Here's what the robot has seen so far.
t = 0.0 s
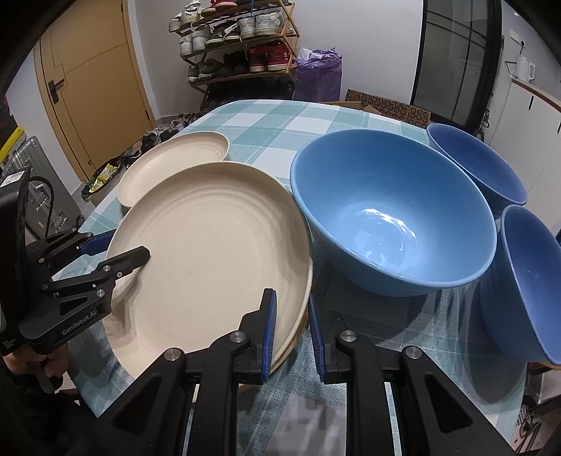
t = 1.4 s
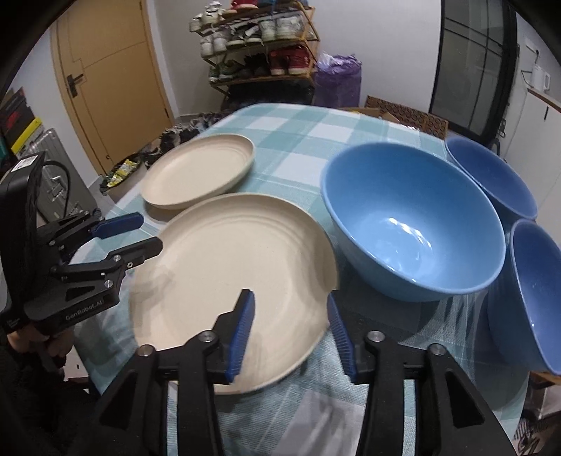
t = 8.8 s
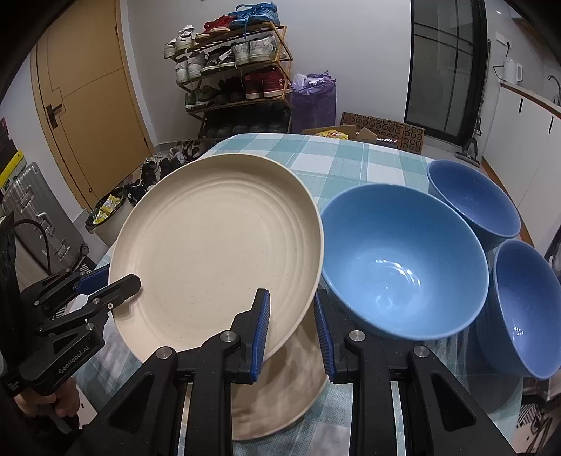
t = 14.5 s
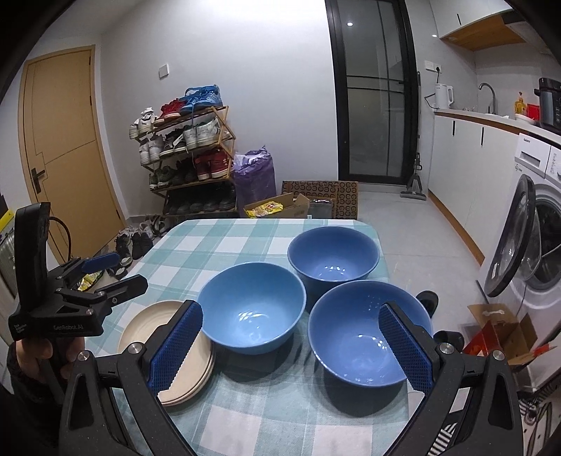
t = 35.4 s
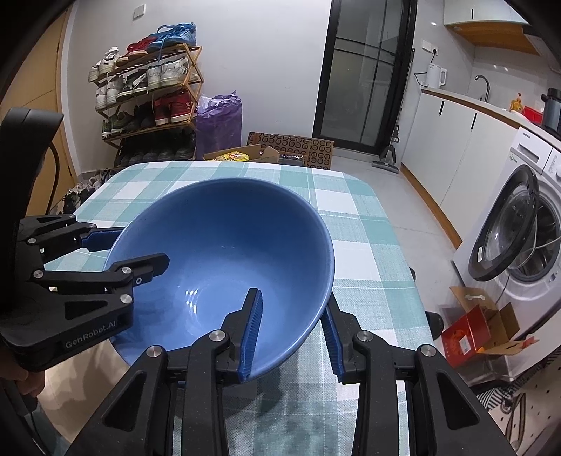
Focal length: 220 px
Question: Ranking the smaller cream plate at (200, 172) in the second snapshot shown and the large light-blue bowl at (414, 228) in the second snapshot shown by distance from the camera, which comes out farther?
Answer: the smaller cream plate

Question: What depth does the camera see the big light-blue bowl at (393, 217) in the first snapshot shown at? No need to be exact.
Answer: 21 centimeters

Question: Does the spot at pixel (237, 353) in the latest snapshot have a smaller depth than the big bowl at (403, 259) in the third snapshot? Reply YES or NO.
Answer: YES

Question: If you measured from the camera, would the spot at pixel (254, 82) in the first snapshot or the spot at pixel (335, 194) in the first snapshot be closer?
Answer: the spot at pixel (335, 194) in the first snapshot

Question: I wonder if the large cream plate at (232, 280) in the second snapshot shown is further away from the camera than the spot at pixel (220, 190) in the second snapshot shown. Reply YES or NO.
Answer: NO

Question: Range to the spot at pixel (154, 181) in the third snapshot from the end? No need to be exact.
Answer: 121 centimeters

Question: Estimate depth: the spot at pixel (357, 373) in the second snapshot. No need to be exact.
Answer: 6 centimeters

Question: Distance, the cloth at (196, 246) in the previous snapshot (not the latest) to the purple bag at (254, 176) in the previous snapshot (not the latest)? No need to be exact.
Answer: 62 centimeters

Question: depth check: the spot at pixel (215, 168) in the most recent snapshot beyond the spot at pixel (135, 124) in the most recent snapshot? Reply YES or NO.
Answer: NO

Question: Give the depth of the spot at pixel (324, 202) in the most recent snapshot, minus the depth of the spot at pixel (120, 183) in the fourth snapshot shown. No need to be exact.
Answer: -127 centimeters

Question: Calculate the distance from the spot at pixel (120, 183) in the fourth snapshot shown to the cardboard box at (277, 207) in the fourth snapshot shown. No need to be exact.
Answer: 185 centimeters

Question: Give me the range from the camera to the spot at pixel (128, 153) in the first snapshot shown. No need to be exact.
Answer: 137 centimeters

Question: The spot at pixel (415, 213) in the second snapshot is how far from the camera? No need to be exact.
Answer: 21 centimeters

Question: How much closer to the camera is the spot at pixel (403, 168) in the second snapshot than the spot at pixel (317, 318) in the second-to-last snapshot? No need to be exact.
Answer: 8 centimeters

